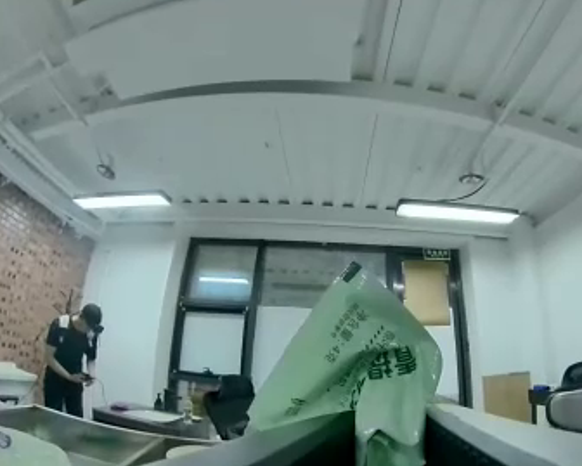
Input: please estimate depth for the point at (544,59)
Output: 3.6 ft
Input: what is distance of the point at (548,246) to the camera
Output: 7.5 ft
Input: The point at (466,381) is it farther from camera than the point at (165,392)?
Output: yes
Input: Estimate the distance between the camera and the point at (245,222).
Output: 10.9 ft
